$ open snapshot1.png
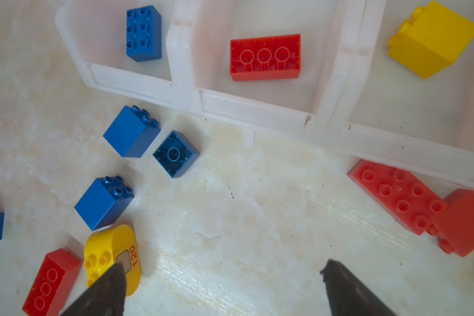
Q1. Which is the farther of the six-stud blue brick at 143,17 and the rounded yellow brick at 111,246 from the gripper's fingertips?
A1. six-stud blue brick

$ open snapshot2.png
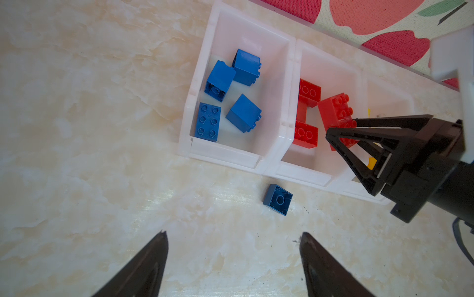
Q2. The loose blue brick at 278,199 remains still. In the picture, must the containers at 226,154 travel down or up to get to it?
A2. down

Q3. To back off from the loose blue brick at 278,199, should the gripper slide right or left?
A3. left

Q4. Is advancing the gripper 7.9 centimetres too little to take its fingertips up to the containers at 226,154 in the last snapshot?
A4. yes

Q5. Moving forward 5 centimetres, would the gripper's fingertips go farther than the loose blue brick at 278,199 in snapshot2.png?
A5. no

